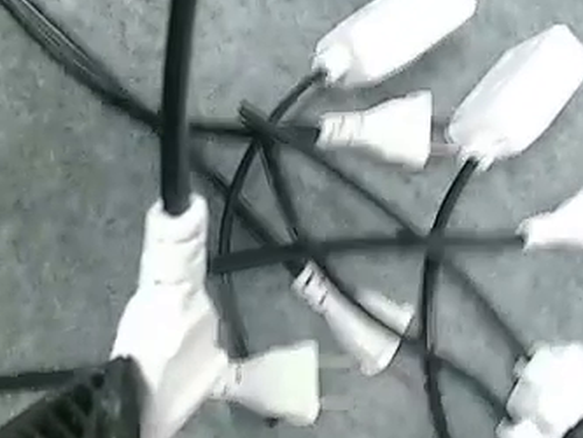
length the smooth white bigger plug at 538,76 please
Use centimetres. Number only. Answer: 5.8
